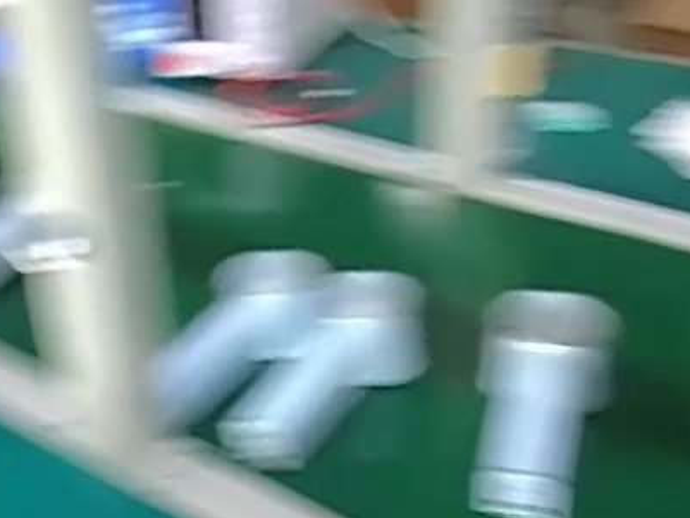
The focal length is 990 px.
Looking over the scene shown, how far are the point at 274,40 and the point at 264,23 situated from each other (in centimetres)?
2.7

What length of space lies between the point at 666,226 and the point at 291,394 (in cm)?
39.8

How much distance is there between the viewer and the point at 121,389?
1.911ft

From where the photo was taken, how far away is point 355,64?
4.174 feet

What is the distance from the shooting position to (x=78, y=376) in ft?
1.824

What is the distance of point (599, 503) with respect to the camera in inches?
33.07

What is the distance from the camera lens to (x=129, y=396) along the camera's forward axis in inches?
23.22

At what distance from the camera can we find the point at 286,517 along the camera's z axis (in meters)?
0.595

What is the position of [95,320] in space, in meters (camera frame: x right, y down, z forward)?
(-0.139, 0.035, 0.542)

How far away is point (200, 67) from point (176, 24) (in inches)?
2.43

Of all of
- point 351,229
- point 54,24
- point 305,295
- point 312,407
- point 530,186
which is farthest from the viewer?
point 351,229

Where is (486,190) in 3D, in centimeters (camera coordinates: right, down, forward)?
(12.5, -6.2, 90.5)

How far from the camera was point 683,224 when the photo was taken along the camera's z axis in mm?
850

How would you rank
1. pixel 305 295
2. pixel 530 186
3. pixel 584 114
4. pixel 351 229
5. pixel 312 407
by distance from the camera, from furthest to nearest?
pixel 351 229, pixel 584 114, pixel 530 186, pixel 305 295, pixel 312 407

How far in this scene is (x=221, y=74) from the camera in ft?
3.780

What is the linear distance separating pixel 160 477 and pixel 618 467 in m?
0.420

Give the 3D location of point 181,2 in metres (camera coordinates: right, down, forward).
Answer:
(-0.190, -0.300, 1.128)

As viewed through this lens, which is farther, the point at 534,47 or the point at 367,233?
the point at 367,233

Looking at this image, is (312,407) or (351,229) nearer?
(312,407)

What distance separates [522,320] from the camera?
64.3 cm

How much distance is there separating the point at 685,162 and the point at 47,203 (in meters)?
0.605

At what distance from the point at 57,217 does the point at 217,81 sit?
2.169 feet

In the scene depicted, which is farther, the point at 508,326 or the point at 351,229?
the point at 351,229
